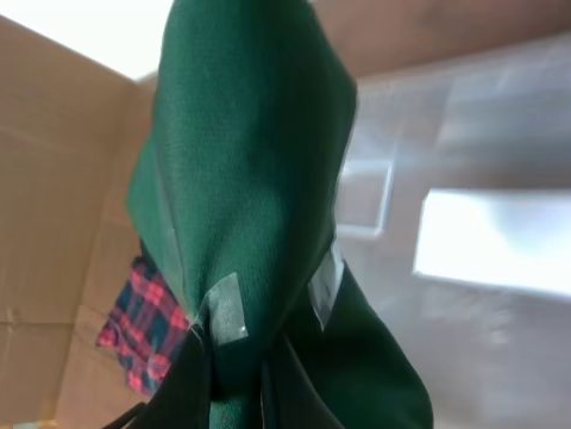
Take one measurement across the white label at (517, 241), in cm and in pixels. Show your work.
Real size ≈ 7.3 cm
Opposite edges: (517, 192), (517, 290)
Apparent size = 290 - 192 = 98 px
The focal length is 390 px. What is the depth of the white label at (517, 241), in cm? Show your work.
Depth = focal length * real size / apparent size = 390 * 7.3 / 98 = 29.1 cm
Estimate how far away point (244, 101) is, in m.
0.096
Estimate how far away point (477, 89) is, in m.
0.328
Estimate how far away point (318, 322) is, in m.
0.120
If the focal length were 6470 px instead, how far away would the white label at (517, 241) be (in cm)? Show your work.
Depth = focal length * real size / apparent size = 6470 * 7.3 / 98 = 481.9 cm
